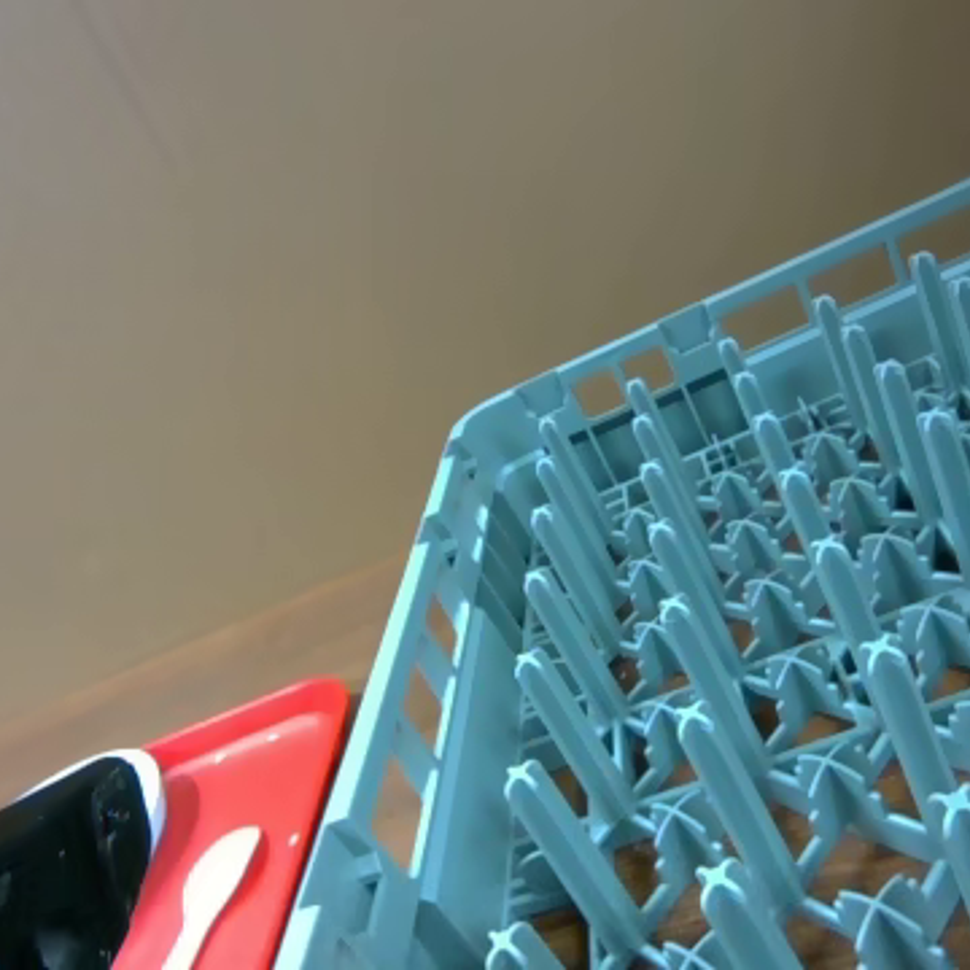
How far must I translate sideways so my jaws align with the spoon at [208, 877]? Reply in plain English.
Answer: My estimate is 17.3 centimeters to the left.
Forward gap along the tool axis between gripper tips and the spoon at [208, 877]? Reply in plain English.
Answer: 23.0 centimeters.
Vertical offset of the spoon at [208, 877] w.r.t. gripper axis, tool frame. Reply in plain English.
Answer: Estimate: 27.7 centimeters down.
